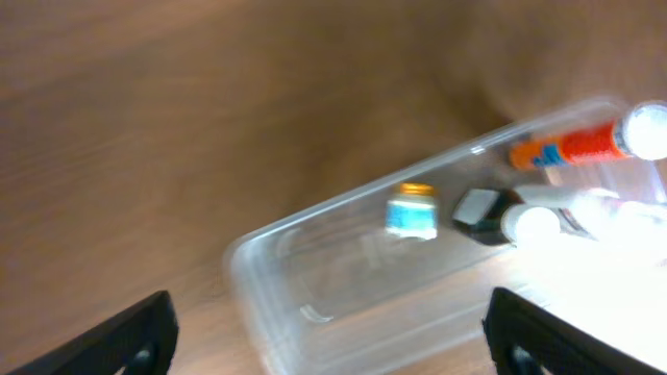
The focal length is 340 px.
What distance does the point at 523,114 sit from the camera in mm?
342

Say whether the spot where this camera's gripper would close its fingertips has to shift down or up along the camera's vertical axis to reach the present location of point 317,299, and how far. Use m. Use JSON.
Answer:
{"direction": "down", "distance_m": 0.078}

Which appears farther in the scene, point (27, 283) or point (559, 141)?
point (27, 283)

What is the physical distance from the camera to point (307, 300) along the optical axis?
1.115 ft

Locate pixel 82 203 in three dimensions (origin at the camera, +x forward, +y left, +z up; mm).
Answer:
(336, 253, -15)

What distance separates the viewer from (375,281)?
341mm

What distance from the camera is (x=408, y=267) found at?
0.34m

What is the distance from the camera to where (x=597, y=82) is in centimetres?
34.2

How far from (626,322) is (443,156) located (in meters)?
0.26

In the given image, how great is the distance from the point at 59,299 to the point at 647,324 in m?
0.60

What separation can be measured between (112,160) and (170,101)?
3.29 inches

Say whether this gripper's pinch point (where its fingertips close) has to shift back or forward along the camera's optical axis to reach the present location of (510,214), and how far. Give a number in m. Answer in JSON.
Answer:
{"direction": "forward", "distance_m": 0.146}

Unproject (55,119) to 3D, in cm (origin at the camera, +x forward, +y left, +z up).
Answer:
(33.6, 28.0, 6.9)

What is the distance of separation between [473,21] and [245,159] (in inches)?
10.62

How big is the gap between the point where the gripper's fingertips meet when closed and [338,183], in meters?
0.25

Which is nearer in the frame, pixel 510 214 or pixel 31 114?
pixel 510 214

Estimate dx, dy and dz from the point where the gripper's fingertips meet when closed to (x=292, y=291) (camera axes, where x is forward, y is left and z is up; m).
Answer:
(0.244, 0.042, -0.069)

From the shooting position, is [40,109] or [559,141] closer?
[559,141]

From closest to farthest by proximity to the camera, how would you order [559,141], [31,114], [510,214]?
[510,214] → [559,141] → [31,114]

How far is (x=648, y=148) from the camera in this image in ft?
0.65

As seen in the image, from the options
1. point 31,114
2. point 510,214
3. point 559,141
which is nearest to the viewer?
point 510,214

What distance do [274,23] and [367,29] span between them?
9.3 cm

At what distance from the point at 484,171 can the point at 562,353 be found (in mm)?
300

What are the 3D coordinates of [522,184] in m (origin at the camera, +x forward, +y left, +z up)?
(0.339, -0.189, 0.004)

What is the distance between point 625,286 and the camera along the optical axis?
13.55 inches

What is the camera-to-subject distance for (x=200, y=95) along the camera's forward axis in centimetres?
33.7

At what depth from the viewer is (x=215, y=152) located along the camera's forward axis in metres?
0.34
